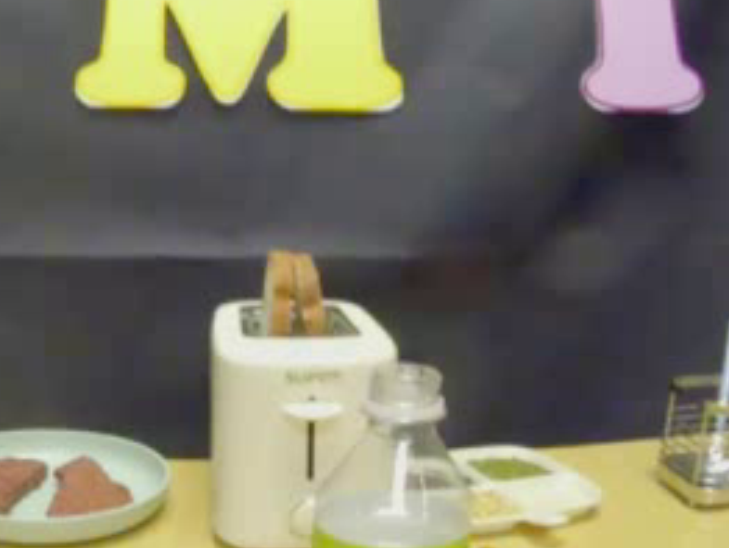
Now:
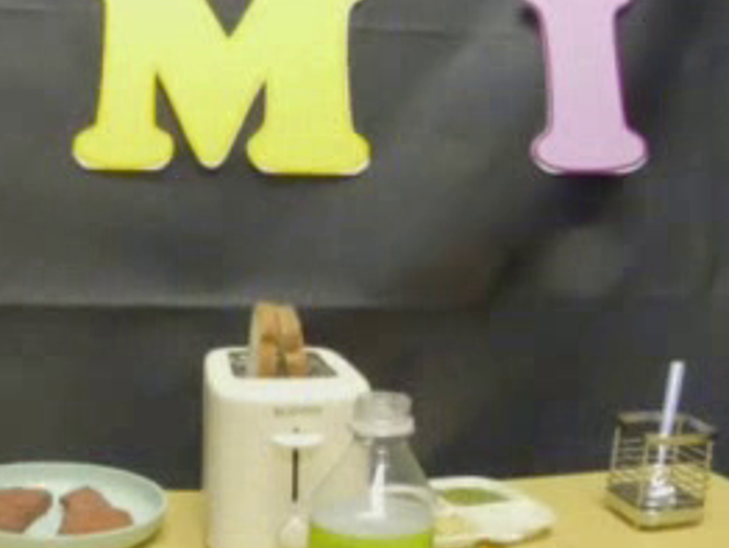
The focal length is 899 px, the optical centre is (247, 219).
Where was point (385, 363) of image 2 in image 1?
[417, 316]
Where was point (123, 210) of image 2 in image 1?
[131, 152]
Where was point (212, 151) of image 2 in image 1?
[229, 86]
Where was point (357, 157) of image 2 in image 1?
[389, 91]
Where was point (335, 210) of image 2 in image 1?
[364, 149]
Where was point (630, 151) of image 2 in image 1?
[685, 87]
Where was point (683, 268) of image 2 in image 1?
out of view
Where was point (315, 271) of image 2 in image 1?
[342, 216]
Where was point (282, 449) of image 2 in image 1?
[295, 419]
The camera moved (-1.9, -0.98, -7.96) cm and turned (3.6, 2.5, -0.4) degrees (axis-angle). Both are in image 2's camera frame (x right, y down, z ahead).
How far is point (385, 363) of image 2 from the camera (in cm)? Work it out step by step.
Same point in image 1: (417, 316)
Lens distortion: too large to triangulate
Depth by eye ~ 96.1 cm
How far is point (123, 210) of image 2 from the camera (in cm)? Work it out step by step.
Same point in image 1: (131, 152)
Lens distortion: too large to triangulate
Depth by eye ~ 92.0 cm
